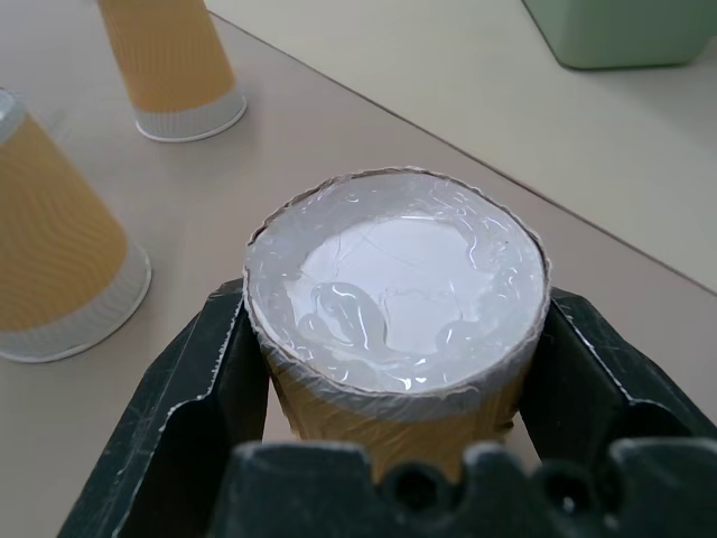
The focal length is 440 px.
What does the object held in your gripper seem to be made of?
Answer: Paper or cardboard
point (548, 372) or point (149, 334) nearer to camera
Answer: point (548, 372)
please estimate depth for point (113, 249)
Answer: 193 mm
i need the depth for the cup at (394, 324)
Answer: 73 mm
What's the depth to point (224, 360)?
Answer: 66 mm
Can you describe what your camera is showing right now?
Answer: A dark gripper is holding an orange-tan, cup-like object with a glossy clear substance on its white end, while two similar objects stand on a pale surface to the left and part of a green object shows at the upper right.
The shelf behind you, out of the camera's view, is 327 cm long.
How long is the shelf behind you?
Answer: 327 cm
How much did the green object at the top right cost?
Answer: I can't tell its price from the photo
